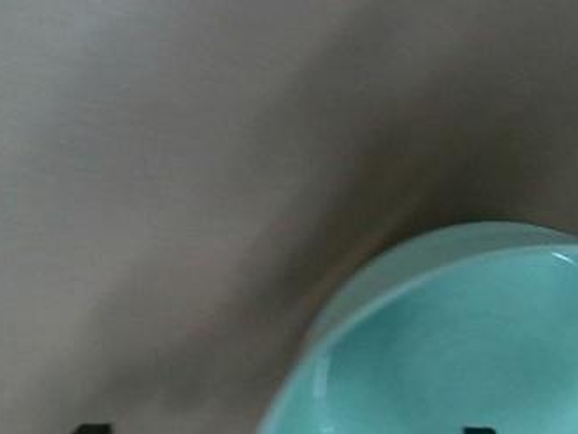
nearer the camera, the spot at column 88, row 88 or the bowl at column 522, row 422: the spot at column 88, row 88
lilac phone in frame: no
